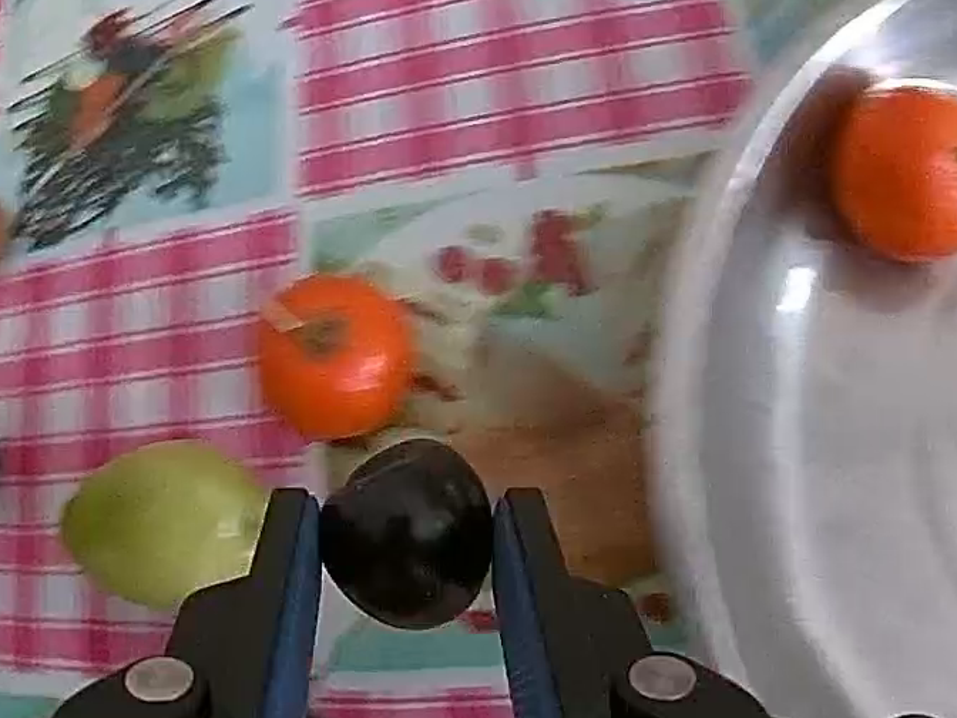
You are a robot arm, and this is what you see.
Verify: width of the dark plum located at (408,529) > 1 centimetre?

Yes

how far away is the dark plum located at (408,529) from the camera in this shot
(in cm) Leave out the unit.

11.3

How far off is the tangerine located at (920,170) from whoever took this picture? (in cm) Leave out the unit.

15.2

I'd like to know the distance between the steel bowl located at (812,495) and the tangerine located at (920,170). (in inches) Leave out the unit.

2.8

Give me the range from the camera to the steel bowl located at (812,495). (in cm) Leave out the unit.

16.7

